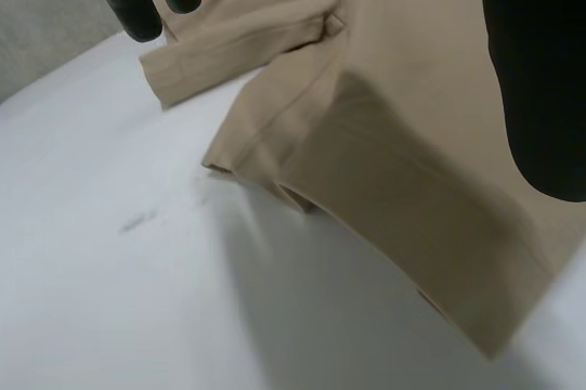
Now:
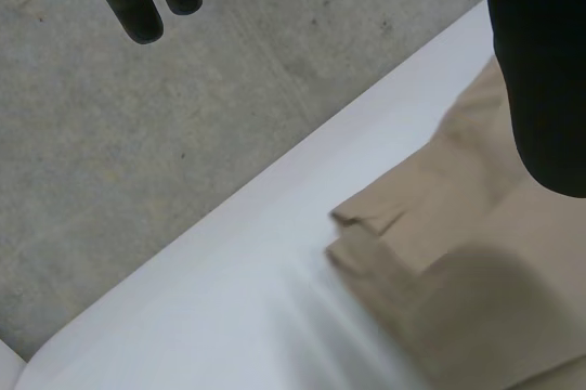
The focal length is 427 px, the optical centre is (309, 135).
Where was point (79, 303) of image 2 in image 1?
[36, 71]
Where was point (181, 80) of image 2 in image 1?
out of view
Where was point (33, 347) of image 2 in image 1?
out of view
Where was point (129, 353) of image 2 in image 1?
[82, 98]
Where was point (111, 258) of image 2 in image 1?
[64, 35]
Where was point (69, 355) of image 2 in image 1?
[30, 104]
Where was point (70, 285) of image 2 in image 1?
[27, 53]
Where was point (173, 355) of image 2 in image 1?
[118, 96]
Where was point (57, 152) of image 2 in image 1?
out of view
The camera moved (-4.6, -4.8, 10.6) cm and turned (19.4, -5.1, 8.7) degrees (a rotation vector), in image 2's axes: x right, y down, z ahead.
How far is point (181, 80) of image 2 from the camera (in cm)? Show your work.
In image 1: out of view, so can't triangulate
Depth by eye ≈ 66.3 cm
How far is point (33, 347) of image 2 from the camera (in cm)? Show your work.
In image 1: out of view, so can't triangulate
Depth by eye ≈ 62.3 cm
